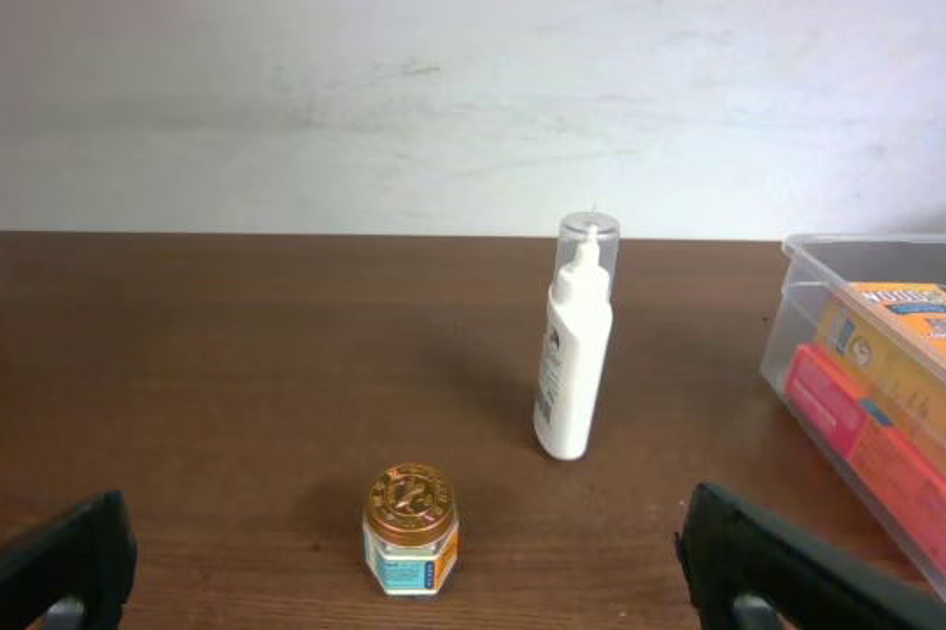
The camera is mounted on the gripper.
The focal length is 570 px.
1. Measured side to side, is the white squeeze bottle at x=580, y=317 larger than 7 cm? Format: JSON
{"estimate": false}
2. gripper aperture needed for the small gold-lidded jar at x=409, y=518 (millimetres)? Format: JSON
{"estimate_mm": 42}
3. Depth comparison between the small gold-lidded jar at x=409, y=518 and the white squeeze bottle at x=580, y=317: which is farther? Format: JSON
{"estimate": "white squeeze bottle"}
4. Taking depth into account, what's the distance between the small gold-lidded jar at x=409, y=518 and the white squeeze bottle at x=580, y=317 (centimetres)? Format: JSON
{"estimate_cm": 13.3}
